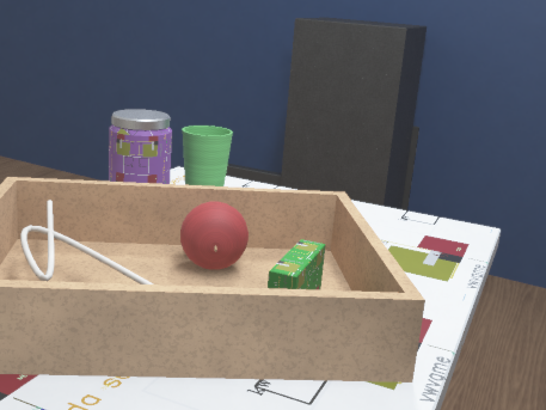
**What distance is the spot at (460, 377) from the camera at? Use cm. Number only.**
226.4

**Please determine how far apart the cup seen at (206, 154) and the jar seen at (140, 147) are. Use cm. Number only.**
9.9

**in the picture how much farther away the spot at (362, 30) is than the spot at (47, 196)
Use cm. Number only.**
188.6

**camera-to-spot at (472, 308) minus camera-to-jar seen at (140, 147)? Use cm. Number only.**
-11.6

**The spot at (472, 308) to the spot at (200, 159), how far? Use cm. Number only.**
39.8

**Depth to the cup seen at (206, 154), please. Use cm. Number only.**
92.6

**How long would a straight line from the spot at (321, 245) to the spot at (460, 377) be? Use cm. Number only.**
175.4

